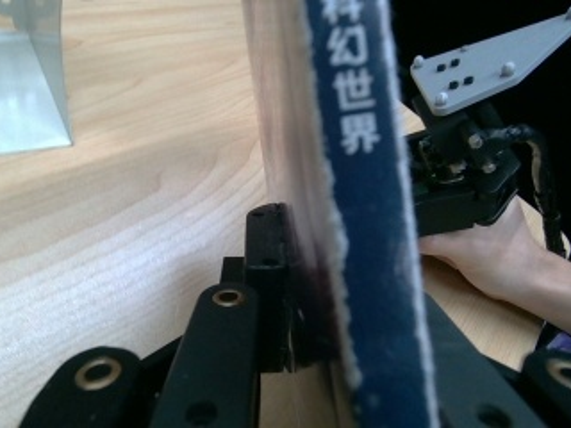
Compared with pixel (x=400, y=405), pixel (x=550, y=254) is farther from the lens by 0.240 m.
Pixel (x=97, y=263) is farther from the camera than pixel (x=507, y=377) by 0.144 m.
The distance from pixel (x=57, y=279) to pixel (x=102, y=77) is 0.183 m.
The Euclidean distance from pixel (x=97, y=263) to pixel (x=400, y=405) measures 0.202 m.
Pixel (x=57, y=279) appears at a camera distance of 0.194 m.
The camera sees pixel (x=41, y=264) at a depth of 0.194 m.
